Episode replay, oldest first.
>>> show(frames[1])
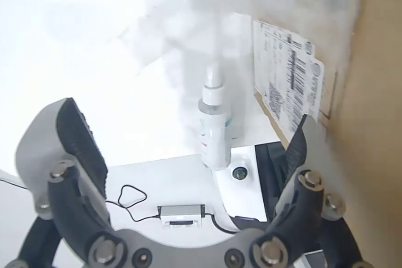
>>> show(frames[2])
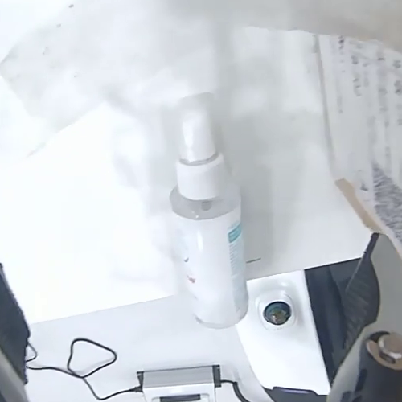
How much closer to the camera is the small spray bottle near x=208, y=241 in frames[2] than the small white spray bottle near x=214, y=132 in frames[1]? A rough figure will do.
4 centimetres

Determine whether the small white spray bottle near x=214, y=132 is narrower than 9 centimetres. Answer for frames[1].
Yep

